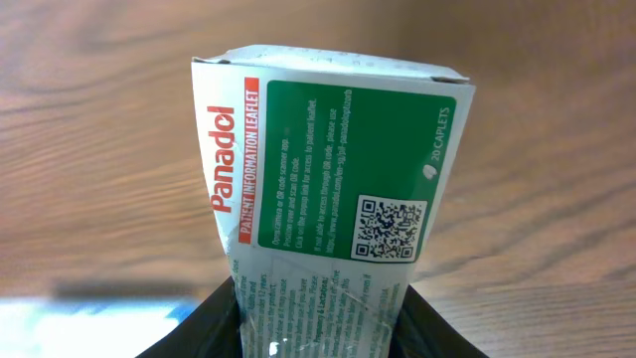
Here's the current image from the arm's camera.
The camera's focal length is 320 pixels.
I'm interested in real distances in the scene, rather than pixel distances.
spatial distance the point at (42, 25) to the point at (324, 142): 13.9 inches
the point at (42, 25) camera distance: 11.1 inches
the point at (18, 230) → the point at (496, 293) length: 16.9 inches
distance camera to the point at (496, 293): 8.1 inches
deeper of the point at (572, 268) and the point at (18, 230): the point at (18, 230)
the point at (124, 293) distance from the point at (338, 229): 12.0 inches
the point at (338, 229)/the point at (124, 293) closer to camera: the point at (338, 229)
